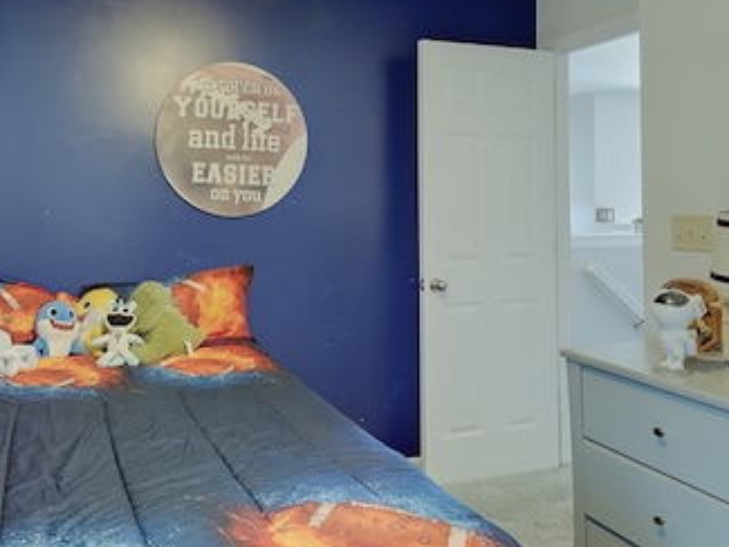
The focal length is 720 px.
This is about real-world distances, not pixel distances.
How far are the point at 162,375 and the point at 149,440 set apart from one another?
0.60 m

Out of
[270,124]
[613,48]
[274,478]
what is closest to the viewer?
[274,478]

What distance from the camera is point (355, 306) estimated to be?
3364 mm

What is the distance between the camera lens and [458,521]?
141cm

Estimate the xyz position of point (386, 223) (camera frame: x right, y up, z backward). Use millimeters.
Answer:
(94, 246, -3402)

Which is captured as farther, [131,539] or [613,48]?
[613,48]

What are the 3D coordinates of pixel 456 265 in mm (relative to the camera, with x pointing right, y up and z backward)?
(400, 48, -3332)

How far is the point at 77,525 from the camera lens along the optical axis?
132cm

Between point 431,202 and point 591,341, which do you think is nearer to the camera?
point 431,202

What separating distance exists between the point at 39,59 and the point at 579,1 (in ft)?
7.89

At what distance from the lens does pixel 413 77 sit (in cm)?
339

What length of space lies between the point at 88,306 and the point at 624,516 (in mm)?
1883

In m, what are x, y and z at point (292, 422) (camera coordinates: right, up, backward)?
(-0.20, -0.38, -1.93)

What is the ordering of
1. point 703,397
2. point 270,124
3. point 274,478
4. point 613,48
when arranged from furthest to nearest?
1. point 613,48
2. point 270,124
3. point 703,397
4. point 274,478

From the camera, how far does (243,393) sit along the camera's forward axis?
2.19m

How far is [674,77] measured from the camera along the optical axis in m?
2.52

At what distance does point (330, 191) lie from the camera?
3.28m

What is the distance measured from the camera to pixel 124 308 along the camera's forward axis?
2.63m

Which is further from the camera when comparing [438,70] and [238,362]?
[438,70]

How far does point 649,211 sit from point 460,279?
0.91 meters

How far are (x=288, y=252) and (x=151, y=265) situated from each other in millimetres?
613

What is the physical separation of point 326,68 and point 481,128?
761 millimetres

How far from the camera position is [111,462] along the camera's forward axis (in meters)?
1.63
